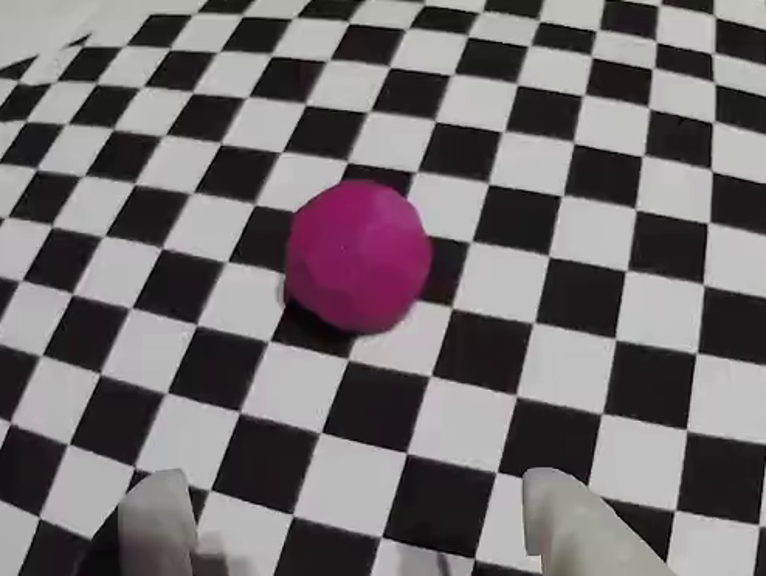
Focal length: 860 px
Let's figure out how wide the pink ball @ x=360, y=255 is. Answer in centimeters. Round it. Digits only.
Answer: 3
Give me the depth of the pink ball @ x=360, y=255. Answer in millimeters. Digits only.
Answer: 180
